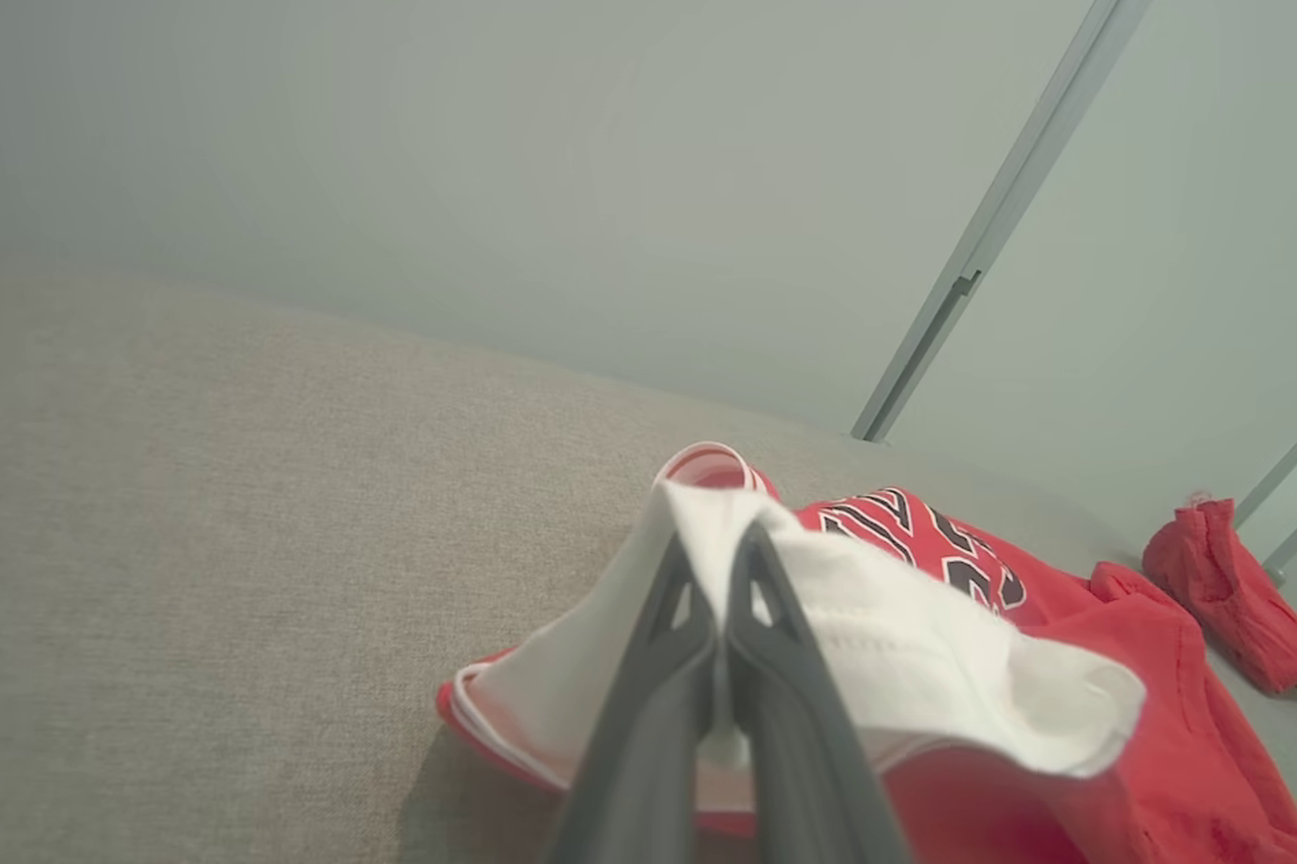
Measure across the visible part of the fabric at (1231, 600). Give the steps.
True size ≈ 14.6 cm
Edges: (1175, 514), (1289, 689)
Size in the image = √((1289 − 1175)² + (689 − 514)²) = 209 px
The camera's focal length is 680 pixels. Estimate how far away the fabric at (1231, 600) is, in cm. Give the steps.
Depth = focal length × true size / size in the image = 680 × 14.6 / 209 = 47.5 cm
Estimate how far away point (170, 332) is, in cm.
29.7
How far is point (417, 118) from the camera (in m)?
0.569
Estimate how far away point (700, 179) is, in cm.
67.2
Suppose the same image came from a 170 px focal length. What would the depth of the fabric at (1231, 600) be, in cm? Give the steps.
Depth = focal length × true size / size in the image = 170 × 14.6 / 209 = 11.9 cm
